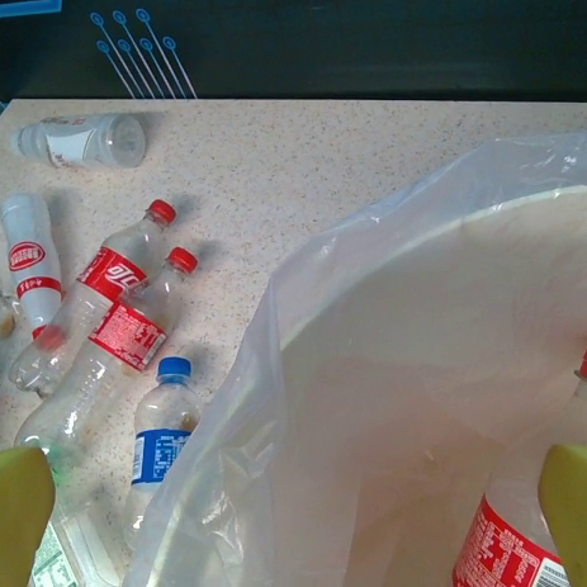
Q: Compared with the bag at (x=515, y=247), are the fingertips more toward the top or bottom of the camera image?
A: bottom
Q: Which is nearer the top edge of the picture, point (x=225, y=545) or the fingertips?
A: the fingertips
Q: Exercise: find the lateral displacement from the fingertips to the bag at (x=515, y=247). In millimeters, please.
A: right 69
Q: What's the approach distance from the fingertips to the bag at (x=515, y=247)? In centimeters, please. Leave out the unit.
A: 7.5
